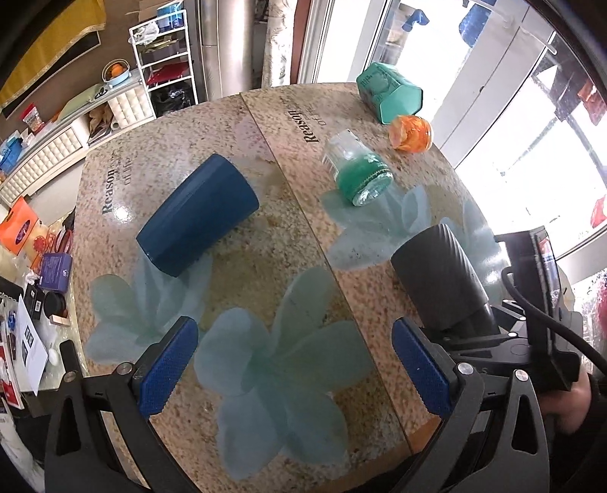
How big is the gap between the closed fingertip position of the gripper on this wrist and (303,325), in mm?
102

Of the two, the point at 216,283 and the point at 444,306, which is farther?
the point at 216,283

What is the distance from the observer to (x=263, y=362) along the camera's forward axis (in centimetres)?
20.6

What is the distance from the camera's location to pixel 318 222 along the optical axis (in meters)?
0.27

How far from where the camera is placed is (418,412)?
19.7 cm

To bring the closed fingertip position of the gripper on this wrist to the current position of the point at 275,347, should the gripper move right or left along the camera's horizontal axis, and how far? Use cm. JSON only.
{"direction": "left", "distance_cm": 2.2}

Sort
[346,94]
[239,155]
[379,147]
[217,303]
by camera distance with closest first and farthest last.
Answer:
[217,303], [239,155], [379,147], [346,94]

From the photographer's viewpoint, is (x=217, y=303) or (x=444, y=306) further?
(x=217, y=303)

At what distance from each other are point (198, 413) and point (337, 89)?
1.886 ft

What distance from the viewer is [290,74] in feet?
4.02

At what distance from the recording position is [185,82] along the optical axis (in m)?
1.08

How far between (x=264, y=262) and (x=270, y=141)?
0.18m

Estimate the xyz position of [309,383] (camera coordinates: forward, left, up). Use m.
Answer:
(0.203, -0.011, -0.130)

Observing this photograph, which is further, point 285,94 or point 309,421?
point 285,94

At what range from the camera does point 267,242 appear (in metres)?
0.25

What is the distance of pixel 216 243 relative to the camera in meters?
0.24

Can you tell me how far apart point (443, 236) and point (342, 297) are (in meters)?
0.12

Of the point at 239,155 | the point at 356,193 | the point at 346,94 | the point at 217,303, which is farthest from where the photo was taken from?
the point at 346,94

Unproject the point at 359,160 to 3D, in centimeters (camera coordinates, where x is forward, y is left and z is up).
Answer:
(23.6, -6.6, 9.9)

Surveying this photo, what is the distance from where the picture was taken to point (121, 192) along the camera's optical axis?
0.25 m

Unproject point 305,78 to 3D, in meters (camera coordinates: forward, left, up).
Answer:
(1.277, -0.046, 1.191)

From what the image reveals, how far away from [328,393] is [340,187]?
22.8cm

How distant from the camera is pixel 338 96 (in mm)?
384

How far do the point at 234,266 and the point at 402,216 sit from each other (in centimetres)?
22.3

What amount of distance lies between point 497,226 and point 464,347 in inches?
31.86

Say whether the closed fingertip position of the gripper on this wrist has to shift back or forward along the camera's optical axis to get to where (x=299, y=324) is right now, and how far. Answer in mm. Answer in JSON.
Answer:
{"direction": "forward", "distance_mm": 94}

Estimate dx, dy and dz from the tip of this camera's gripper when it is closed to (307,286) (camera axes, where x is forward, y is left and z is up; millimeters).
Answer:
(110, -10, -2)
